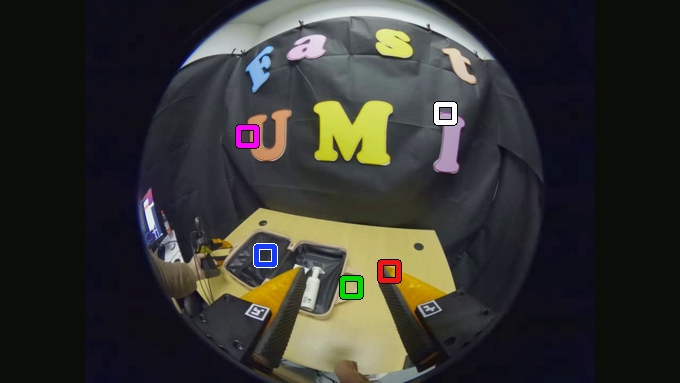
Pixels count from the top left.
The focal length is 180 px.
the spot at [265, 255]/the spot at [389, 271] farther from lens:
The spot at [265, 255].
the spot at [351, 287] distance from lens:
22.0 inches.
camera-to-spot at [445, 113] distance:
21.0 inches.
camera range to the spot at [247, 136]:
33.7 inches.
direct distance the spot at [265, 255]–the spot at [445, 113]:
39.1 inches.
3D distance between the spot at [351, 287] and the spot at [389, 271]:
19.7 inches.
